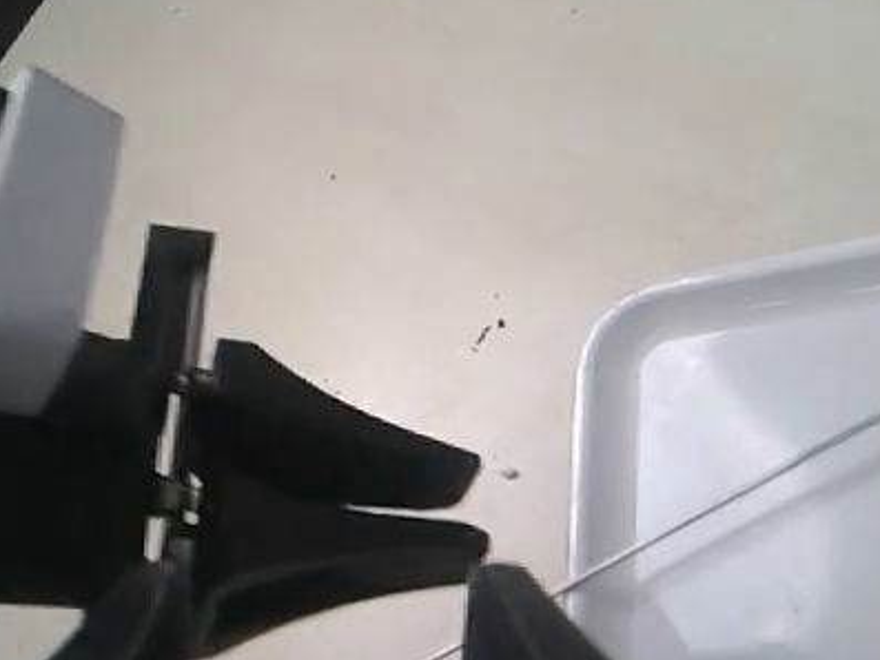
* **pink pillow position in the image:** Not in view.
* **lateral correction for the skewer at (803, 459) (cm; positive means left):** -14.4
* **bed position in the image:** Not in frame.
